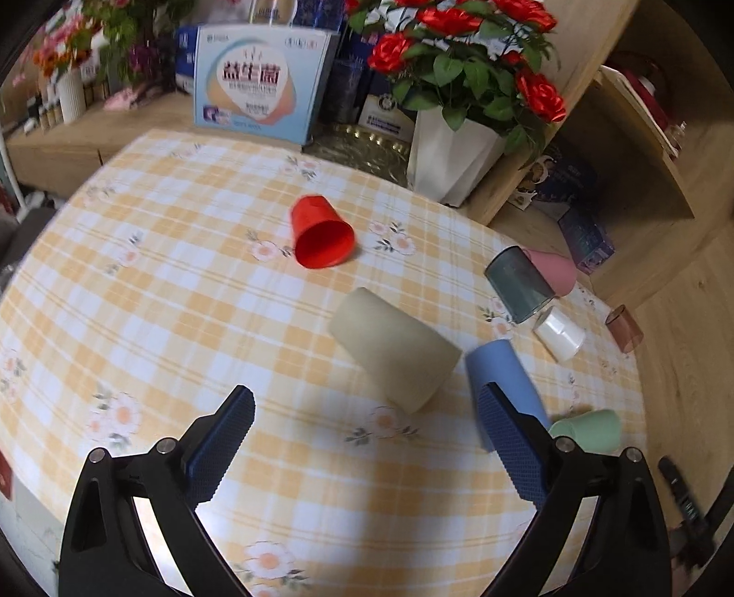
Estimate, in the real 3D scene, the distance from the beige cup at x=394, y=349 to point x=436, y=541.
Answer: Roughly 192 millimetres.
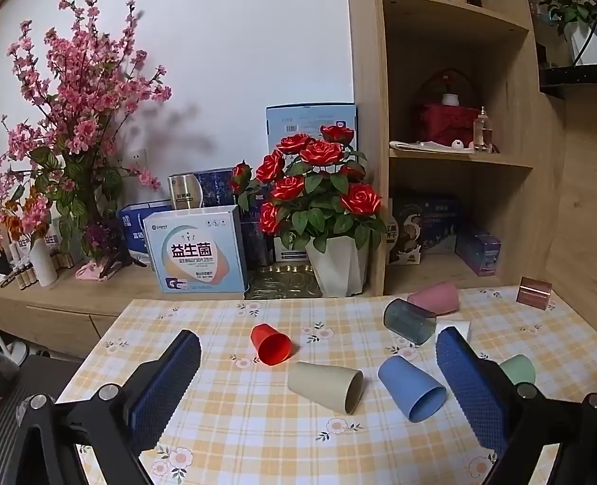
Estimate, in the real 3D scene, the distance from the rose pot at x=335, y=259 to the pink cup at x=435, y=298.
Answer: Roughly 248 millimetres.
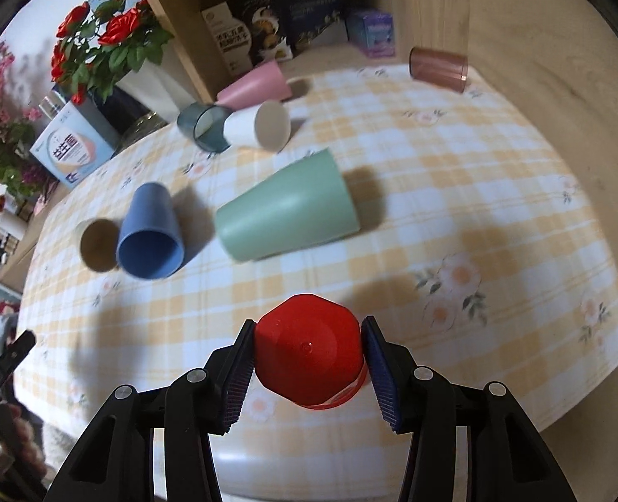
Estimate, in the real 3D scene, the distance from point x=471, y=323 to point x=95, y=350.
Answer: Roughly 414 millimetres.
